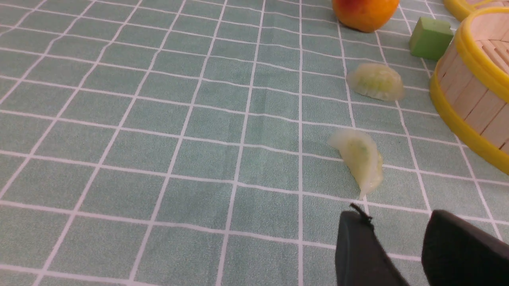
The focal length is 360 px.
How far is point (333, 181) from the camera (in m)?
0.277
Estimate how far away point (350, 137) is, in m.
0.295
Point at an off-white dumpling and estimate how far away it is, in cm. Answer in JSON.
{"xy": [352, 141], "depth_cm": 29.1}
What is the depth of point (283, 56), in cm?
39.5
